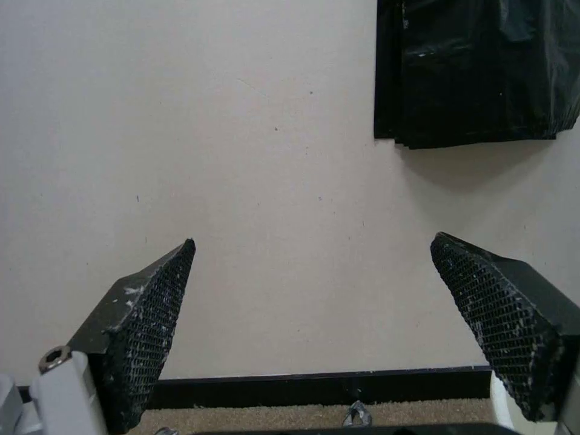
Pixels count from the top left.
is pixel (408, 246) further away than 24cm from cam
Yes.
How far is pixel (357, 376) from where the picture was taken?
Approximately 59.2cm.
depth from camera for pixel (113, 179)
Approximately 52.6cm.
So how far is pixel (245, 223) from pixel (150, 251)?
Approximately 18.7cm.
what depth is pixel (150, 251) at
Approximately 55.2cm.
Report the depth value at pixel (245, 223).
Approximately 53.4cm.
